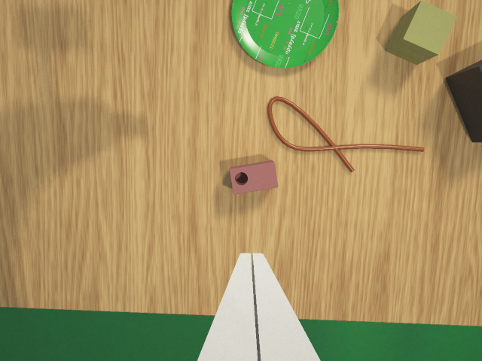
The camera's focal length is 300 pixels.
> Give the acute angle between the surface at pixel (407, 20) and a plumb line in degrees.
0 degrees.
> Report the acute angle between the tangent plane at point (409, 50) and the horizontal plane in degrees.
90 degrees.
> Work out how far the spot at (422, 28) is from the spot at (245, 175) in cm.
29.8 centimeters.
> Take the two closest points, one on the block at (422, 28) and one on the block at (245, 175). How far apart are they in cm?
22.5 centimeters.
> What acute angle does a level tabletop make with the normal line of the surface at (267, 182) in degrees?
90 degrees.
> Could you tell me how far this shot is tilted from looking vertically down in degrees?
7 degrees.
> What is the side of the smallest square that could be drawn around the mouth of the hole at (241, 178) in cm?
1.8 centimeters.
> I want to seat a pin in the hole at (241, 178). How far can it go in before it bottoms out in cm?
2.5 centimeters.
